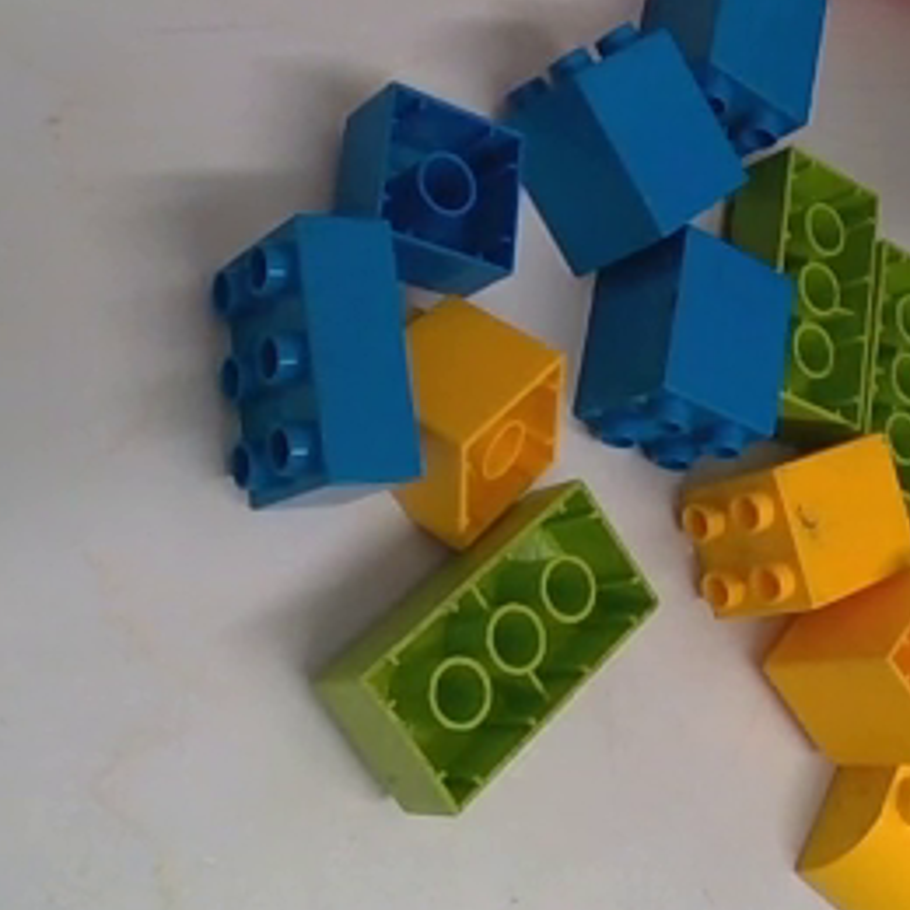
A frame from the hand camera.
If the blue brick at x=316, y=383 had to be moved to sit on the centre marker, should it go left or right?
Right.

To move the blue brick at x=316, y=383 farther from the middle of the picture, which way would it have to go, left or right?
Left.

